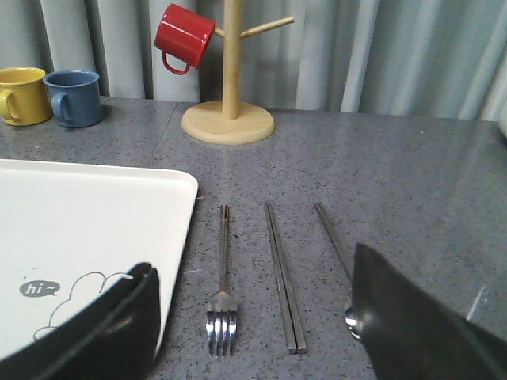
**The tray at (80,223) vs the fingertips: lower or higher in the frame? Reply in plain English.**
The tray at (80,223) is higher in the frame.

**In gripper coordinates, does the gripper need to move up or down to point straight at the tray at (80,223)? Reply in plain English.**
For pointing at the tray at (80,223), the required vertical shift in the end effector's frame is down.

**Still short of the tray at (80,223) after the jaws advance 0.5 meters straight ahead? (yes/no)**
no

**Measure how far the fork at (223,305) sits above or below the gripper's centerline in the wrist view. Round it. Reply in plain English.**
Relative to where the jaws point in the wrist view, the fork at (223,305) is 0.14 meters down.

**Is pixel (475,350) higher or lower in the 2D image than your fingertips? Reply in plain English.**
Pixel (475,350) is lower in the 2D image.

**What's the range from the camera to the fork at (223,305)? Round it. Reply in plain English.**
The camera sees the fork at (223,305) at a depth of 0.32 meters.

